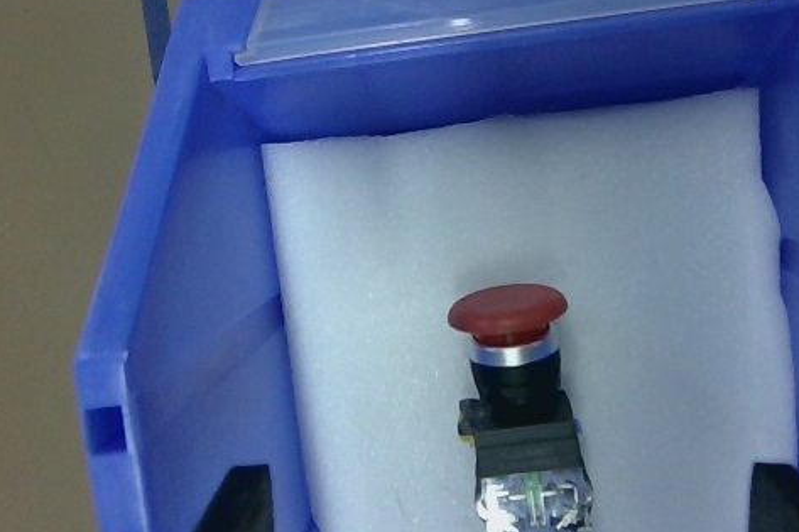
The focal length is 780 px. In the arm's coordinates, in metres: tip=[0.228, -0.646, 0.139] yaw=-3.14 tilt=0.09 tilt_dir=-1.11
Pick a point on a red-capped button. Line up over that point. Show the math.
Red-capped button: at (510, 314)
Going straight down, the gripper lands at: (510, 376)
Offset right in the image ~ 0.001 m
Offset up in the image ~ 0.020 m
Image right, in the arm's axes = (cos(yaw), sin(yaw)) = (cos(-3.14), sin(-3.14)) = (-1.000, -0.002)
Image up, in the arm's axes = (-sin(yaw), cos(yaw)) = (0.002, -1.000)
Move = offset right * image right + offset up * image up = 0.001 * (-1.000, -0.002) + 0.020 * (0.002, -1.000) = (-0.001, -0.020) m
Target = tip + move = (0.228, -0.646) + (-0.001, -0.020) = (0.227, -0.666) m
Distance to move = sqrt((-0.001)**2 + (-0.020)**2) = 0.02002 m
Already lined up (within 0.02 m)? 0.02002 >= 0.02, so no
